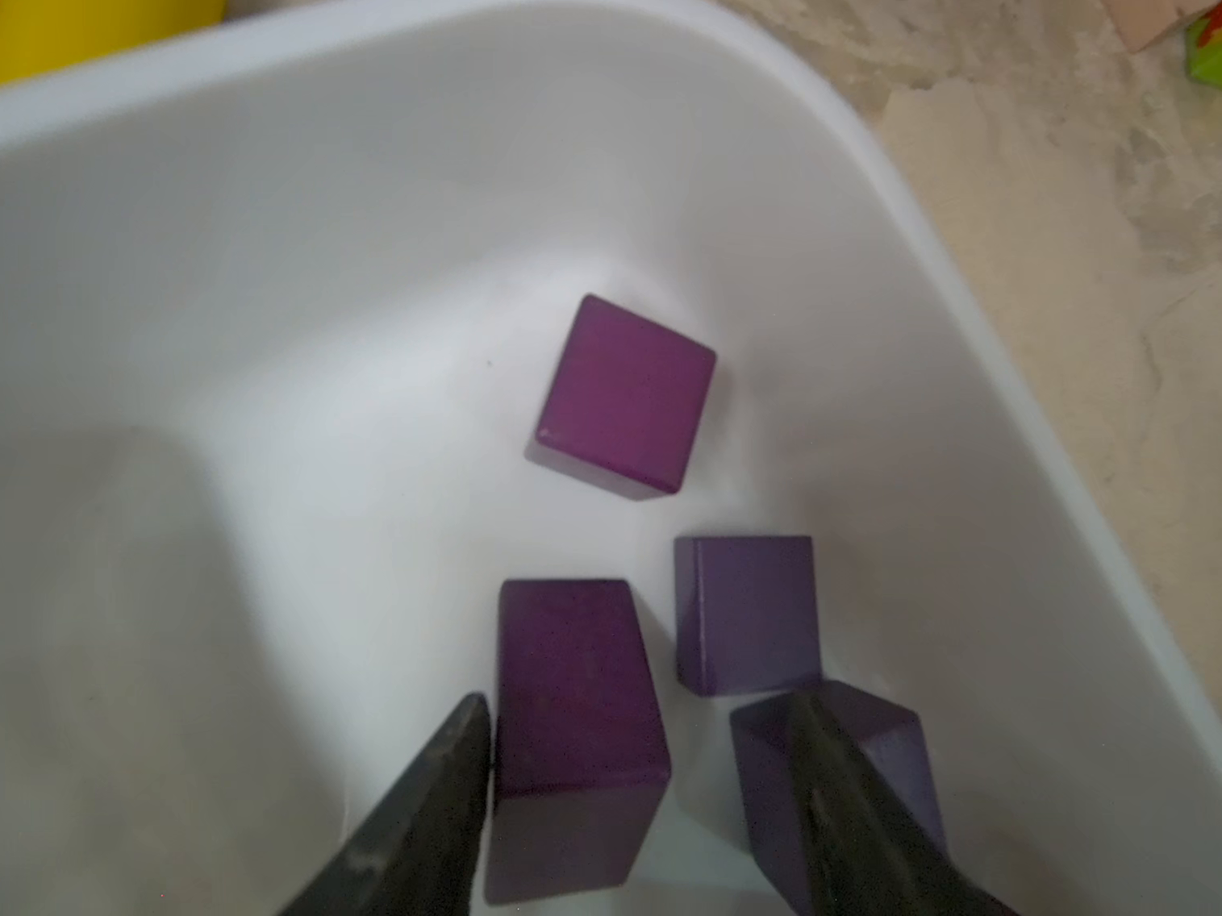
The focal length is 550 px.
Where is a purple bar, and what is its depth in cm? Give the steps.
Location: (615, 434)
Endpoints: (555, 376), (697, 427)
Span in the image = √((697 − 555)² + (427 − 376)²) = 151 px
Real span ≈ 3.0 cm
Depth = focal length × real span ÷ span in the image = 550 × 3.0 ÷ 151 = 10.9 cm
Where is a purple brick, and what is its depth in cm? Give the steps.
Location: (582, 759)
Endpoints: (496, 739), (667, 747)
Span in the image = √((667 − 496)² + (747 − 739)²) = 171 px
Real span ≈ 3.0 cm
Depth = focal length × real span ÷ span in the image = 550 × 3.0 ÷ 171 = 9.6 cm
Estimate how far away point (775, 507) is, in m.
0.133
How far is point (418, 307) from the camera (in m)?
0.114
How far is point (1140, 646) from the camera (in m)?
0.084
